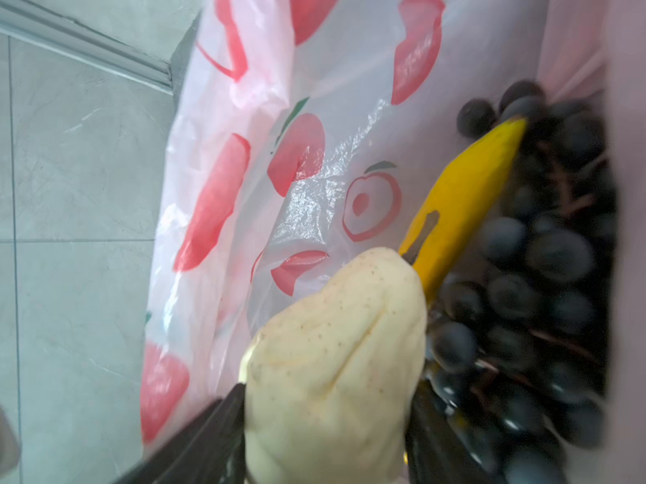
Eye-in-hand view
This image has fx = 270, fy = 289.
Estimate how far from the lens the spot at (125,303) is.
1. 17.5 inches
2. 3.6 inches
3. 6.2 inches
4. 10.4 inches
1.
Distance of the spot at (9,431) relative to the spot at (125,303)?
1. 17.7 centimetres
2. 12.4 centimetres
1.
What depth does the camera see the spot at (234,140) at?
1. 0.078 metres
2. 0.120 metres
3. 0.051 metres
2.
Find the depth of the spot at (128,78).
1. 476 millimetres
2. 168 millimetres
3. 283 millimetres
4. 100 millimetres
1.
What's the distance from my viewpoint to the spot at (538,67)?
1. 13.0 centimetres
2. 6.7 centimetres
1.
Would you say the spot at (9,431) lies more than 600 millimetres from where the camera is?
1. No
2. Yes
1.
